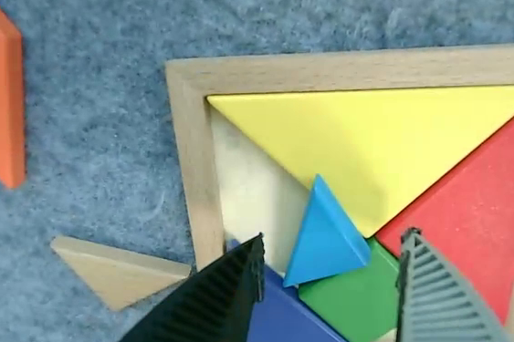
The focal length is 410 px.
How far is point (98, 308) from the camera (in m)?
0.164
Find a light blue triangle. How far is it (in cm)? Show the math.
Location: (325, 237)
Endpoints: (299, 230), (369, 252)
Size in pixels = √((369 − 299)² + (252 − 230)²) = 73 px
Actual size ≈ 2.5 cm
Distance from the camera = focal length × actual size ÷ size in pixels = 410 × 2.5 ÷ 73 = 14.0 cm
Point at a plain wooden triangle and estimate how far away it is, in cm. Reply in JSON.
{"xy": [115, 264], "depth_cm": 14.4}
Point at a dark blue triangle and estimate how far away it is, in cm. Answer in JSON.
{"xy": [288, 326], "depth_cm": 15.3}
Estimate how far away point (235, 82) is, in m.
0.118
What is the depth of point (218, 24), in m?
0.119
